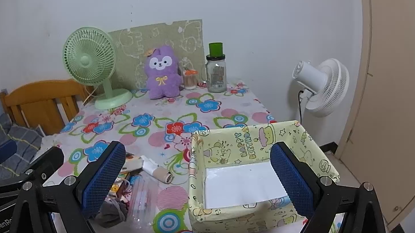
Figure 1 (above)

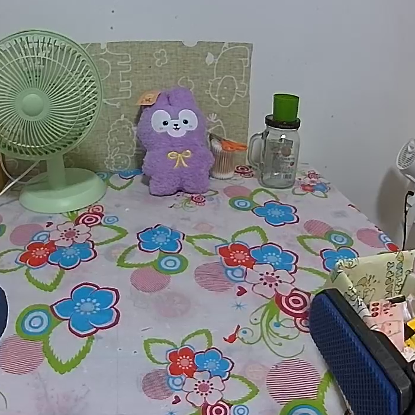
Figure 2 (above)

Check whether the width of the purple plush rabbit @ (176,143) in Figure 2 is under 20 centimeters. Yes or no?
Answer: Yes.
